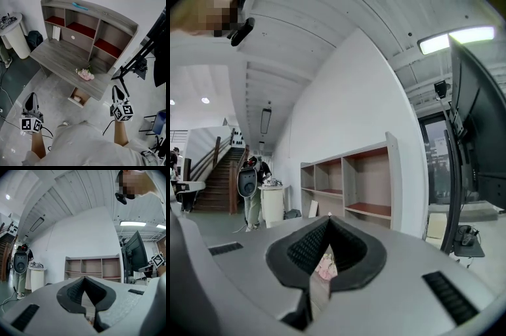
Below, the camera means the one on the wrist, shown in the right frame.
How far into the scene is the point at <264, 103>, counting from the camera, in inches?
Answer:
66.9 in
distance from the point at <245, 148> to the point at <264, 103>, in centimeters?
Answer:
254.4 cm
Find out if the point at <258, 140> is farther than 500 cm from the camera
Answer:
No
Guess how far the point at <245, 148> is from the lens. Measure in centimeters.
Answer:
303.9 cm
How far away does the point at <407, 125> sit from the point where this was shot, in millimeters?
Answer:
409 mm
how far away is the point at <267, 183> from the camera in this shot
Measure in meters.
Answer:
1.333 m
